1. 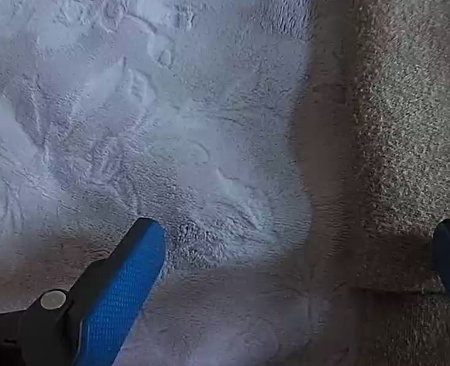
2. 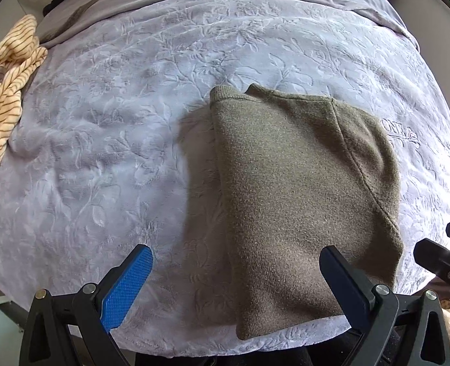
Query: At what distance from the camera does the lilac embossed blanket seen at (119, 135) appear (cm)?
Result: 40.1 centimetres
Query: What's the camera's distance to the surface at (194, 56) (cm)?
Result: 45.0 centimetres
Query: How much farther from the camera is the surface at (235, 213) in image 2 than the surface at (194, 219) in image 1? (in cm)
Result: 15.7 centimetres
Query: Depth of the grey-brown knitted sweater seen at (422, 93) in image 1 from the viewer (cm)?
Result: 12.4 centimetres
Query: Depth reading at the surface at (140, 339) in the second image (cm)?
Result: 29.1 centimetres
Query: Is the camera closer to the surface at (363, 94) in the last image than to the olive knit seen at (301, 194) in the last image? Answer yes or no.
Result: No
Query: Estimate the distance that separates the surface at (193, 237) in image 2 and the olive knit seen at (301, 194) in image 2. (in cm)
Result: 20.0 centimetres
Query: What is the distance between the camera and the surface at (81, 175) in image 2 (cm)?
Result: 37.3 centimetres
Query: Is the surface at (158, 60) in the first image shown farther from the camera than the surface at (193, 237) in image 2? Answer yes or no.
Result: No
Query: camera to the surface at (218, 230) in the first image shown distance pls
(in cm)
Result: 13.0 centimetres
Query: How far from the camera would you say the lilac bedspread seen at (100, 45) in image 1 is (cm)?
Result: 15.0 centimetres
